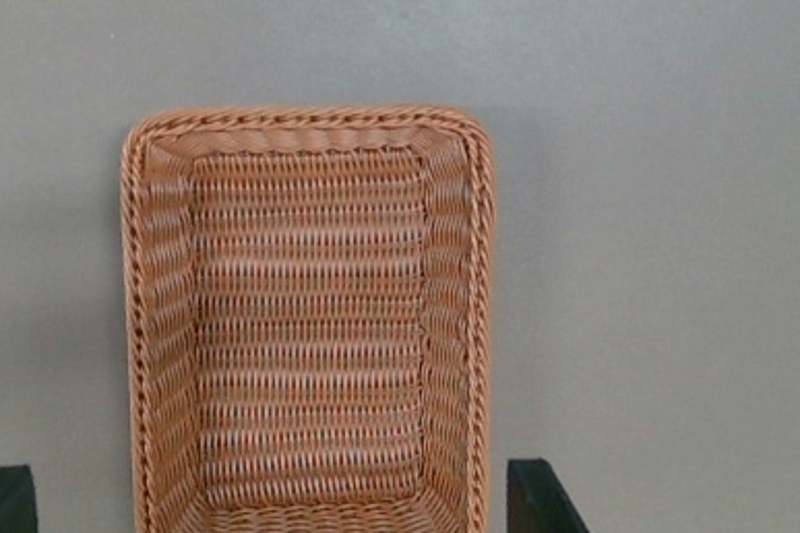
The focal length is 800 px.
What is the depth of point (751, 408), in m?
0.606
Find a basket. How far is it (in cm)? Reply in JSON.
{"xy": [166, 368], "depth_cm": 56.9}
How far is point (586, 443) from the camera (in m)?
0.610
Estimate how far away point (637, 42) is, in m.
0.572
